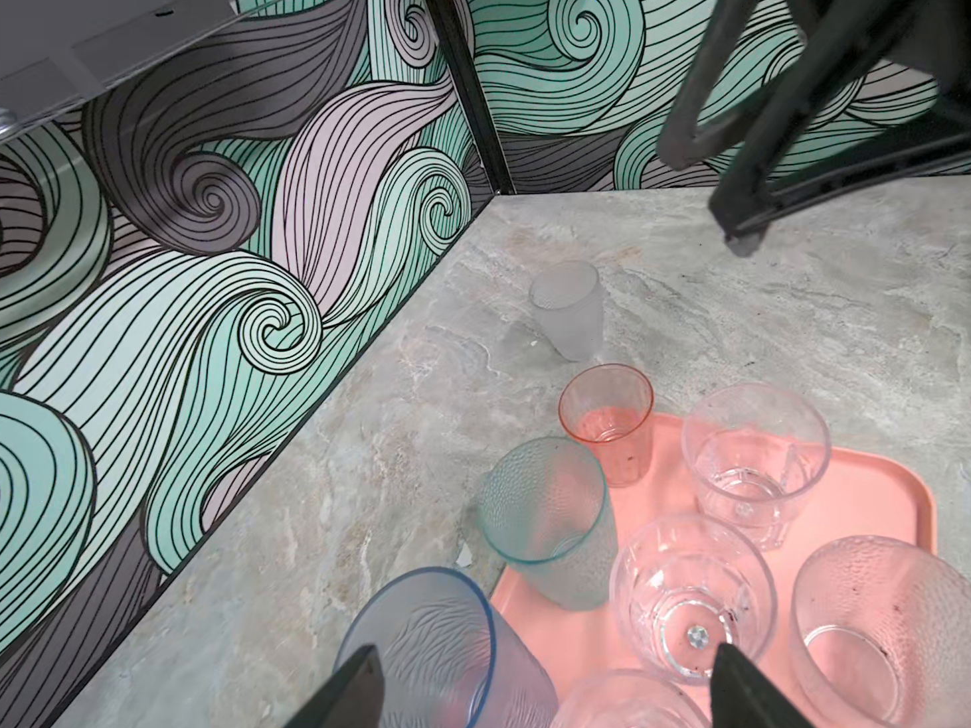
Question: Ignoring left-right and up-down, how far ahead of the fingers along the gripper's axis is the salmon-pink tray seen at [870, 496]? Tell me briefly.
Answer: Close to 7.9 inches.

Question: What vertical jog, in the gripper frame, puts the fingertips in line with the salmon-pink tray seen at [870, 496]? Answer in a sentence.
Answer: It's 4.6 inches down in the gripper's frame.

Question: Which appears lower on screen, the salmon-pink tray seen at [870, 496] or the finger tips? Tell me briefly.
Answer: The finger tips are lower in the 2D image.

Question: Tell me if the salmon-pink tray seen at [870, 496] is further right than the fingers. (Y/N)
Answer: Y

